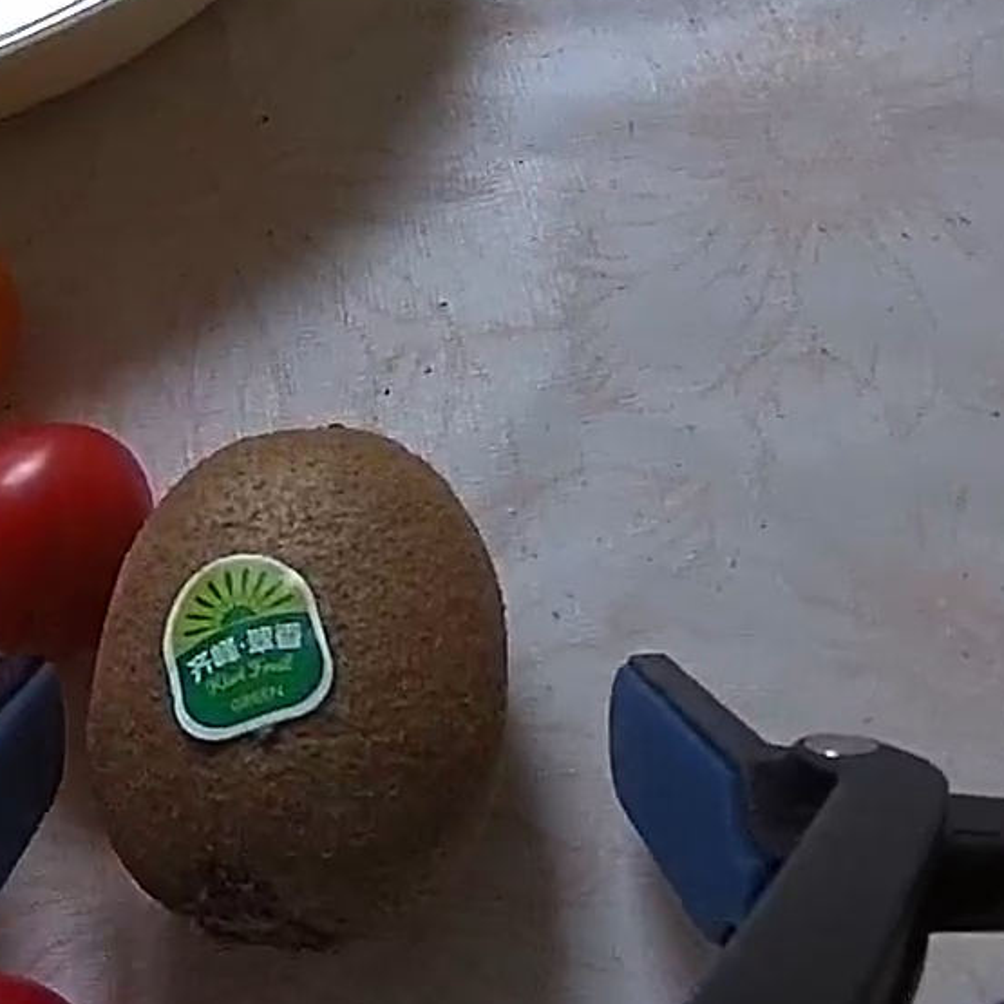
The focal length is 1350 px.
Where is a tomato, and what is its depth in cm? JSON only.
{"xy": [37, 534], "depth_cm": 17.0}
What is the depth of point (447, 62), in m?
0.23
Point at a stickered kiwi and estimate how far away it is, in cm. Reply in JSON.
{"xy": [301, 677], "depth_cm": 13.8}
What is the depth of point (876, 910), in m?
0.07
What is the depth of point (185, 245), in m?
0.22
